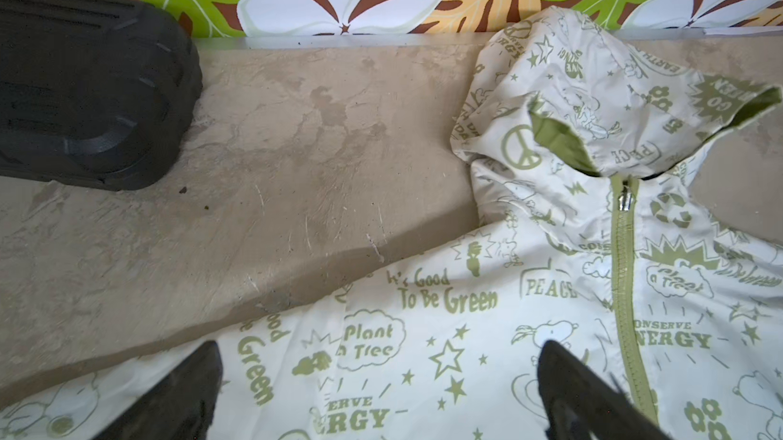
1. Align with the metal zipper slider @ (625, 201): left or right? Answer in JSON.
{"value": "right"}
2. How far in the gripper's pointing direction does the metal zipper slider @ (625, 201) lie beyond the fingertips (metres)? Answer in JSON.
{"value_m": 0.179}
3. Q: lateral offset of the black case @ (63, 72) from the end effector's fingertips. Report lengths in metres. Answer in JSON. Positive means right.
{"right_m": -0.218}
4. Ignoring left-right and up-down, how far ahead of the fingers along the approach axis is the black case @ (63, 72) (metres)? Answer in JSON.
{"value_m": 0.166}
